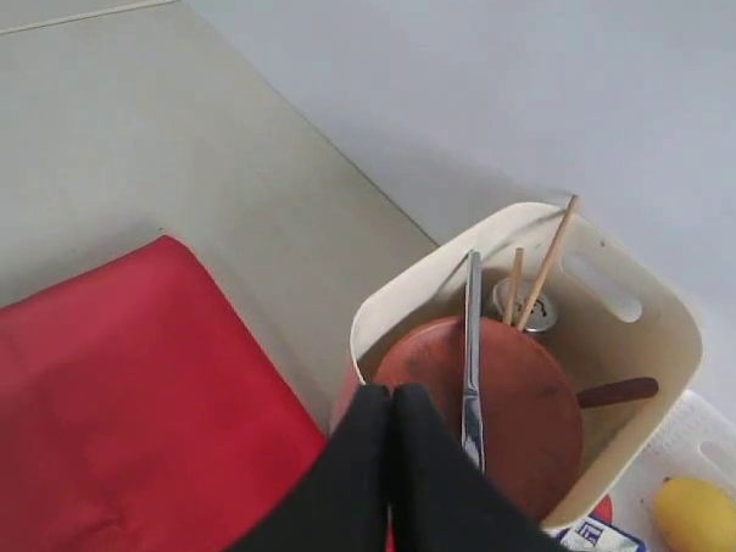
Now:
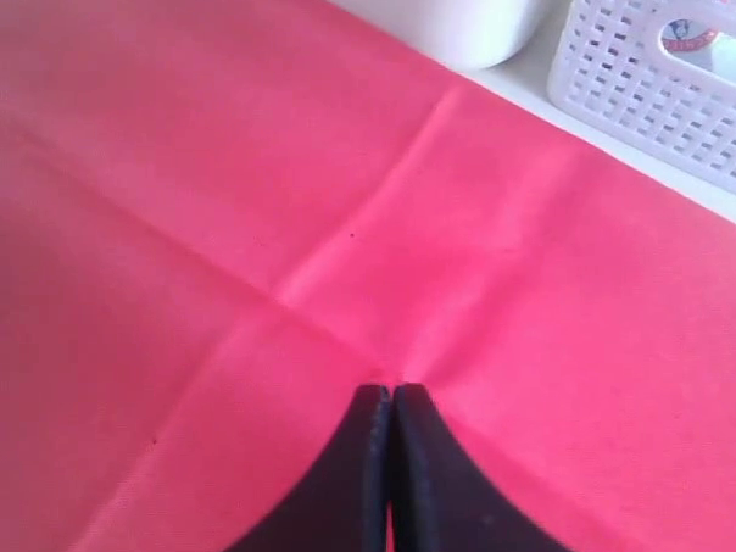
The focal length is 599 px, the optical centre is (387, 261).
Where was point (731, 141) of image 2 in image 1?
out of view
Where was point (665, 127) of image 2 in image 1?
out of view
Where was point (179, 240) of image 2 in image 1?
out of view
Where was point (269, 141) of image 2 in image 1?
out of view
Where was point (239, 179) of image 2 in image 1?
out of view
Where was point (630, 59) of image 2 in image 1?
out of view
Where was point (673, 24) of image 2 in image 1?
out of view
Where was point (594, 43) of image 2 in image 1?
out of view
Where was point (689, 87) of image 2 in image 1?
out of view
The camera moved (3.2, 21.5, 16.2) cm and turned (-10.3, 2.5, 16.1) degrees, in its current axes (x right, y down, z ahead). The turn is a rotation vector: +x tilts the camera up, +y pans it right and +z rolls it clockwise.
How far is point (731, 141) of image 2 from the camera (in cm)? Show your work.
Match in image 1: out of view, so can't triangulate
Depth by eye ≈ 25.9 cm
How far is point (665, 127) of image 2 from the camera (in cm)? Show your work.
Match in image 1: out of view, so can't triangulate
Depth by eye ≈ 27.1 cm
